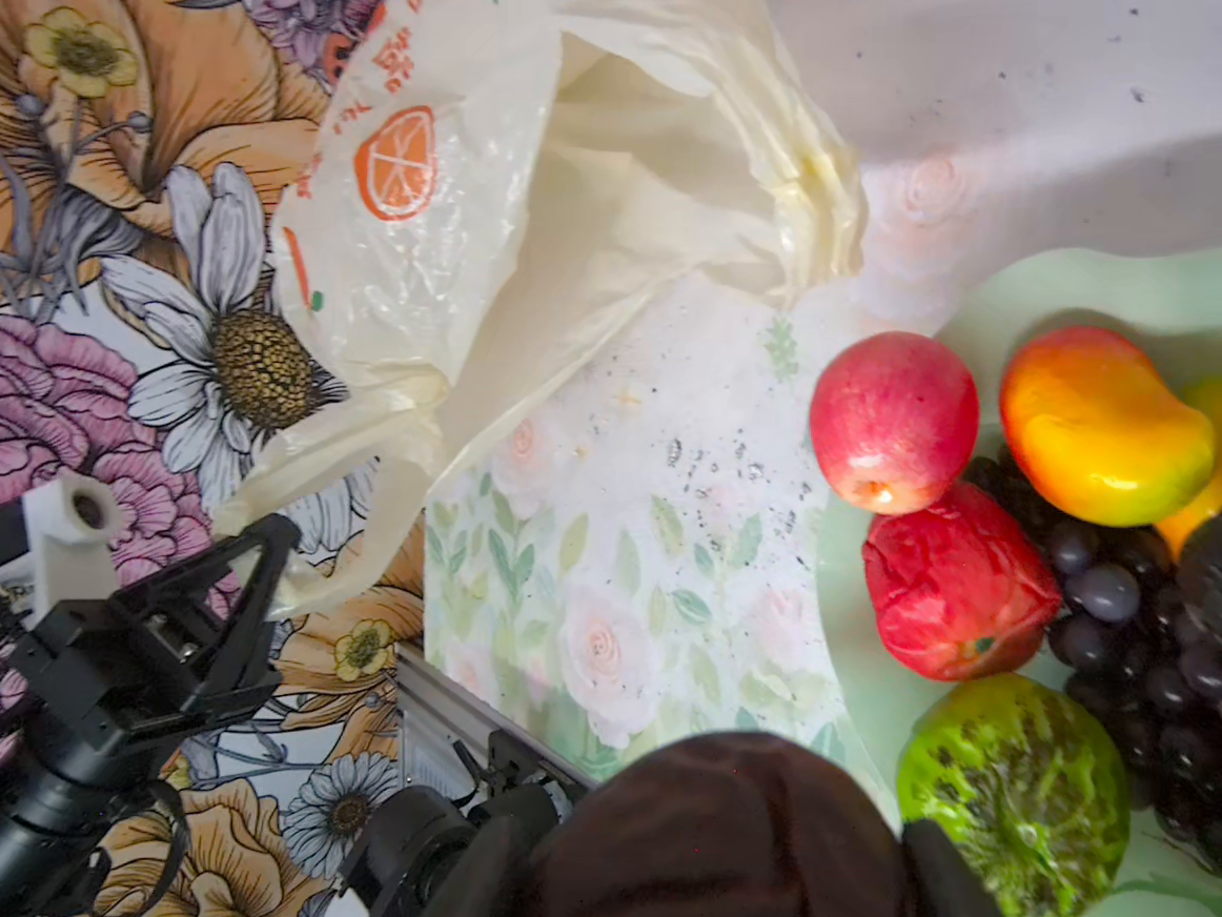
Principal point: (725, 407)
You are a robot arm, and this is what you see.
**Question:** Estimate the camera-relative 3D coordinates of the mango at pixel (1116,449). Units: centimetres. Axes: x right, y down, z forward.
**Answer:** (12.1, -0.2, 21.2)

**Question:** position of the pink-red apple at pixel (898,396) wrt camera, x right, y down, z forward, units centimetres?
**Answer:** (6.3, -1.9, 24.0)

